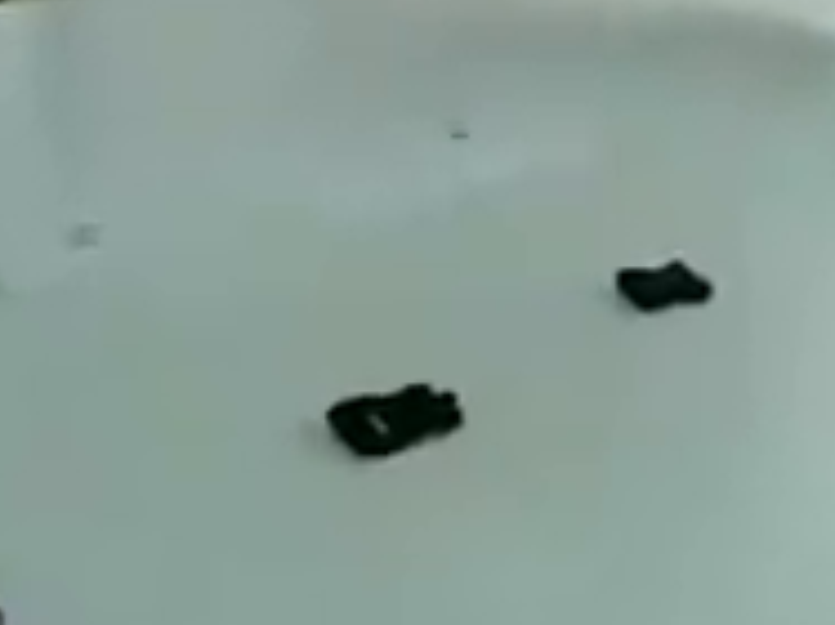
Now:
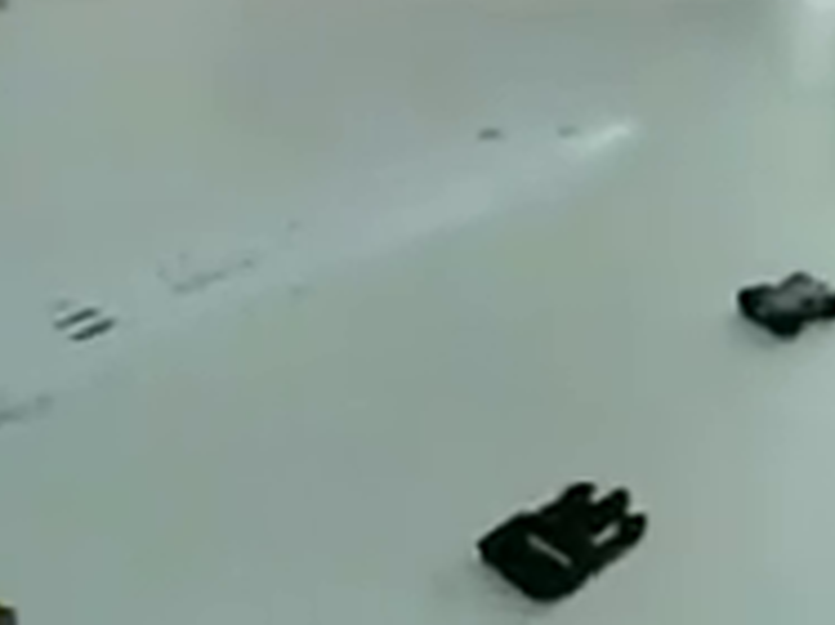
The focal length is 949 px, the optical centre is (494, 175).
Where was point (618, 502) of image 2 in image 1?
[454, 405]
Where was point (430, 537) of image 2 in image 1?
[305, 412]
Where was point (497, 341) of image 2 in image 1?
[409, 290]
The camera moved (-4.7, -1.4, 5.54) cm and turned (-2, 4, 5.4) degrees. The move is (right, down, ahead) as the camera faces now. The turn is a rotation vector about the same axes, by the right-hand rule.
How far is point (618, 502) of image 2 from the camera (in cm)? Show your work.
In image 1: (454, 405)
Lens distortion: too large to triangulate
Depth by eye ≈ 18.4 cm
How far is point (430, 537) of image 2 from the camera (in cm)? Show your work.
In image 1: (305, 412)
Lens distortion: too large to triangulate
Depth by eye ≈ 17.9 cm
